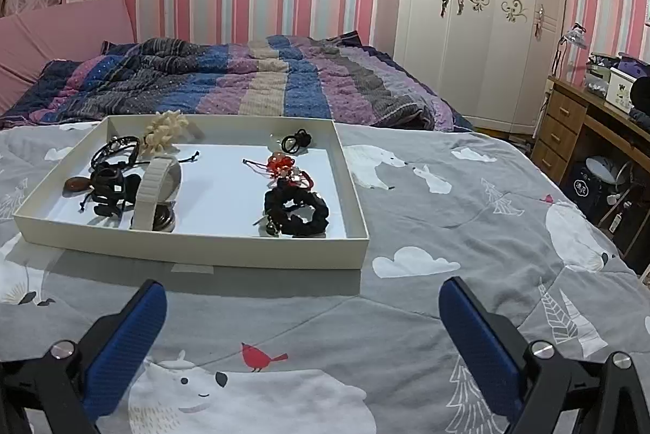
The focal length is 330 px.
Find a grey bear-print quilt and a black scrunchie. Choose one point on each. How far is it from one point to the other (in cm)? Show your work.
Grey bear-print quilt: pixel (286, 399), depth ≈ 16.8 cm
Black scrunchie: pixel (277, 199), depth ≈ 30.4 cm
Difference in the image plane ≈ 11.4 cm
Depth difference = 30.4 - 16.8 = 13.6 cm
Total distance = √(difference in the image plane² + depth difference²) = √(11.4² + 13.6²) = 17.7 cm
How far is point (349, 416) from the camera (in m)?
0.159
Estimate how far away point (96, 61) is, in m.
1.434
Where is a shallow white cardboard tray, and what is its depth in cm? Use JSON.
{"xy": [220, 199], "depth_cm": 33.2}
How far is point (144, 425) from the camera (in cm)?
13.9
